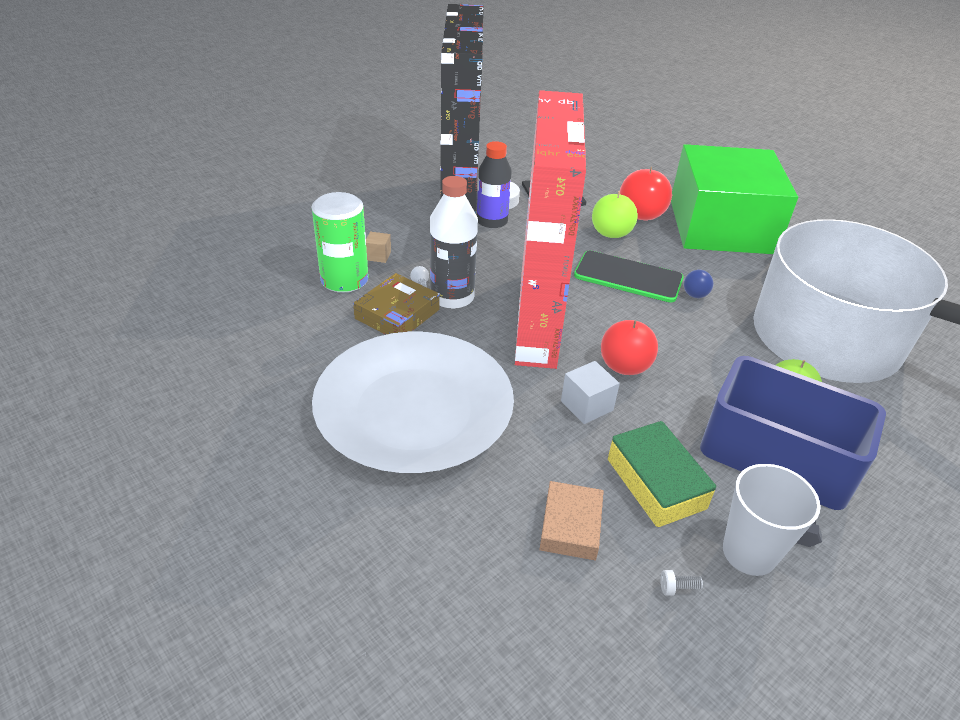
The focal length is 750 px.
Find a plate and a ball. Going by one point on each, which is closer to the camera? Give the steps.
Plate: pixel (412, 402), depth: about 86.5 cm
Ball: pixel (698, 284), depth: about 101.9 cm
Depths: 86.5 < 101.9
Closer: plate
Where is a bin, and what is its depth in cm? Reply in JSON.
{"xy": [801, 413], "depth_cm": 83.8}
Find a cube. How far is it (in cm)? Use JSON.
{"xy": [378, 247], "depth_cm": 106.5}
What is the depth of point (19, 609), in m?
0.658
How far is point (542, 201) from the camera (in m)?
0.772
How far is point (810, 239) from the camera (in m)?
1.012
